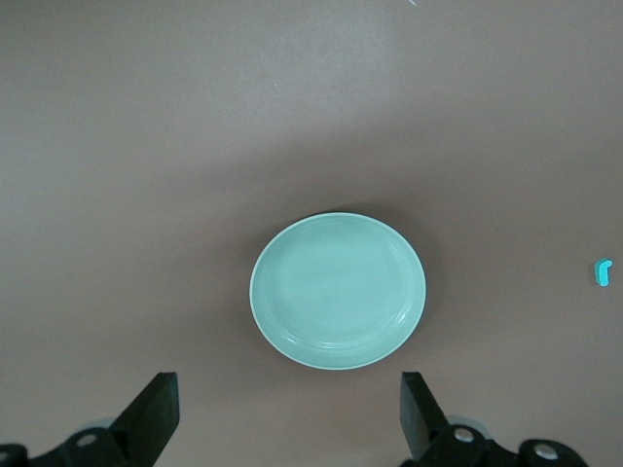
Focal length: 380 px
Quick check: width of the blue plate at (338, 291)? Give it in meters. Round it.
0.20 meters.
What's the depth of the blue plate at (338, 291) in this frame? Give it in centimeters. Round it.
44 centimeters.
